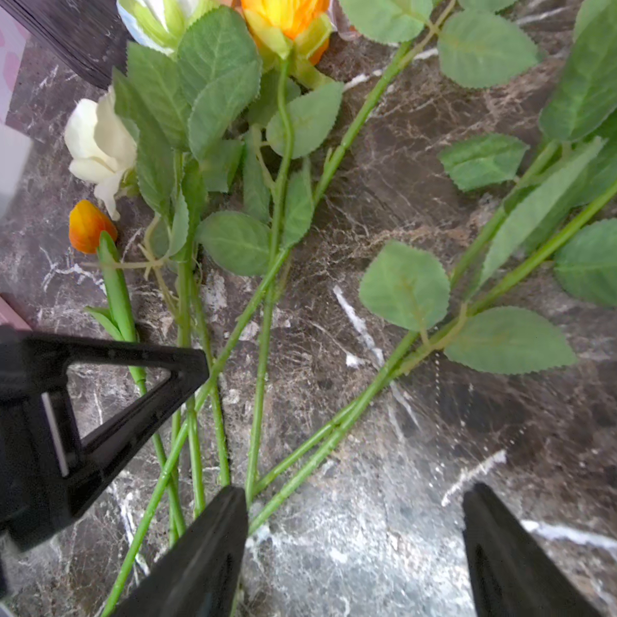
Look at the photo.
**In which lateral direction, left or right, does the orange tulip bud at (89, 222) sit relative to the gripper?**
left

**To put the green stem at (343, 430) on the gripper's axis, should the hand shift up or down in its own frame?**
down

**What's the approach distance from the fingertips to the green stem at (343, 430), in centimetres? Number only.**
7.5

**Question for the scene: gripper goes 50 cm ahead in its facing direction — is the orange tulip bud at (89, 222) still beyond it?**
no

